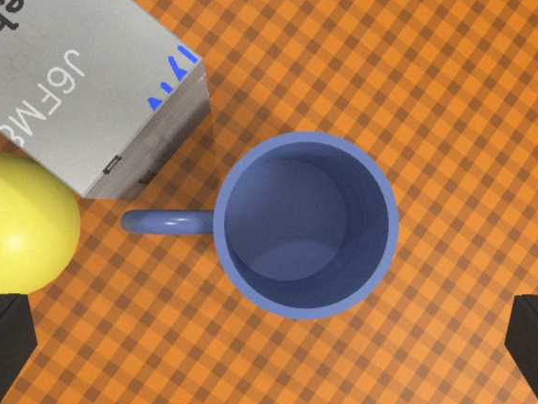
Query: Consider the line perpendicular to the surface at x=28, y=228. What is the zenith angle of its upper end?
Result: 37°.
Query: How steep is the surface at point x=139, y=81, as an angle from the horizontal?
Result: 0°.
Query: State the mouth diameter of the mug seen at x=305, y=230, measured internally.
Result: 67 mm.
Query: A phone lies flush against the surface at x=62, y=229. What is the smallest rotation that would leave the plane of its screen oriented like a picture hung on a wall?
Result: 24°.
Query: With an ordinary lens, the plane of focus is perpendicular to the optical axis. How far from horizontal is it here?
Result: 5°.
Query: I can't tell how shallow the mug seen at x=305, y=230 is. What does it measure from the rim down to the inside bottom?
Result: 71 mm.
